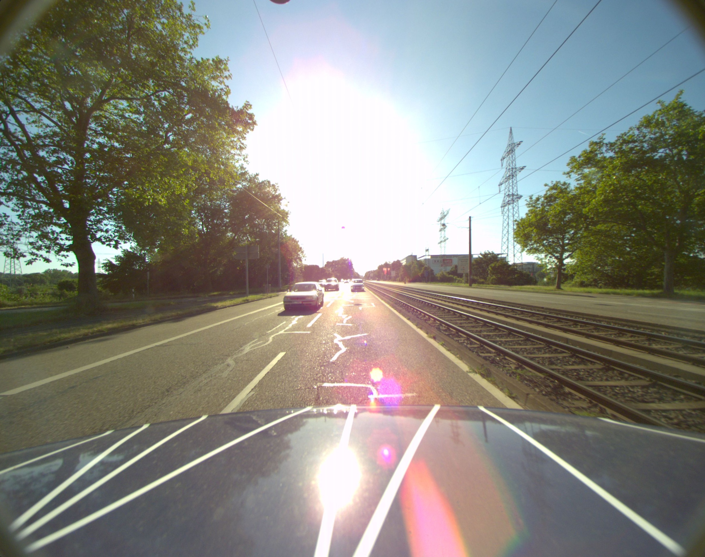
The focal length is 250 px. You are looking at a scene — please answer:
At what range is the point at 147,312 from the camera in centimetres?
1324

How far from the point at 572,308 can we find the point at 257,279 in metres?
43.0

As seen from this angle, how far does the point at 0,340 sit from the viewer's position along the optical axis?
750 centimetres

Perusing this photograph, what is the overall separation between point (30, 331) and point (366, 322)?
1206cm

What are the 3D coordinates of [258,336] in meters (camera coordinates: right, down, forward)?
(-2.85, 1.66, 7.42)

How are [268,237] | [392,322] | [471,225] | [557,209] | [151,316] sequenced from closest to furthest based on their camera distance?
[392,322]
[151,316]
[557,209]
[268,237]
[471,225]

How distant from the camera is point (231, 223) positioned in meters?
29.5

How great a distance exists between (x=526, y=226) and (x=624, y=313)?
20.7 m

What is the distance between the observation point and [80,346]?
6.83 metres

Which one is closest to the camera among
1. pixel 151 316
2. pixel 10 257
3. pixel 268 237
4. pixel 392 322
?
pixel 392 322

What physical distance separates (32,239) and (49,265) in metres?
1.39

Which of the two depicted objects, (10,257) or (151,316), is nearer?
(151,316)

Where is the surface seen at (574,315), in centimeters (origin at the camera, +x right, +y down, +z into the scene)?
(845, 130, 947)

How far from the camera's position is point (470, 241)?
41809 mm

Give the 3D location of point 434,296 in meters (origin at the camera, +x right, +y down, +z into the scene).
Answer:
(7.10, 1.34, 21.90)

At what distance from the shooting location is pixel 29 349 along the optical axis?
19.6 ft

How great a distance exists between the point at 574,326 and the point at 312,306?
10328 mm

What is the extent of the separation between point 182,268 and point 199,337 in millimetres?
28511

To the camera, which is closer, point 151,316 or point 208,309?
point 151,316

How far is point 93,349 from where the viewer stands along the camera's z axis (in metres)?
6.48

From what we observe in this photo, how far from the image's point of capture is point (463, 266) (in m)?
51.4

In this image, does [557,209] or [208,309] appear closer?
[208,309]

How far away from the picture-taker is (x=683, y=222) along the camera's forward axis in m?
17.5
